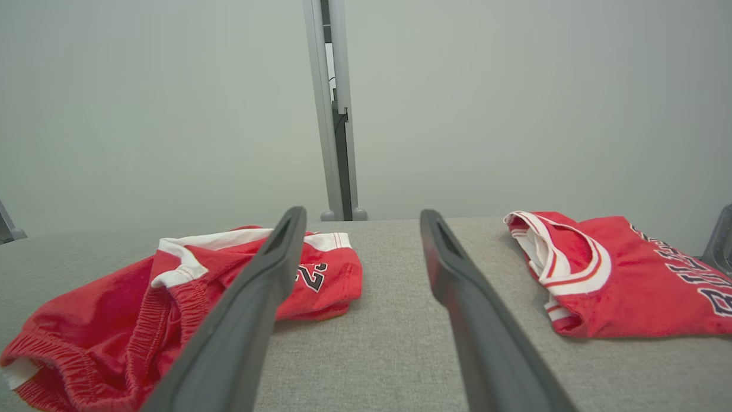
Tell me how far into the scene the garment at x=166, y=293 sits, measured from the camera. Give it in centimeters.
About 19.5 centimeters.

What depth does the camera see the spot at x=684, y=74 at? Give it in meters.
It's roughly 0.582 meters from the lens.

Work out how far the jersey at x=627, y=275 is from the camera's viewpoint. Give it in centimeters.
Around 26.2 centimeters.

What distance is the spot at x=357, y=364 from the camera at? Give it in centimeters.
Looks like 22.2 centimeters.

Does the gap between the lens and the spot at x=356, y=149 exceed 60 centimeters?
yes

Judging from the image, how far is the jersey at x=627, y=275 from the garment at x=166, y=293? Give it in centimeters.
Close to 38.5 centimeters.

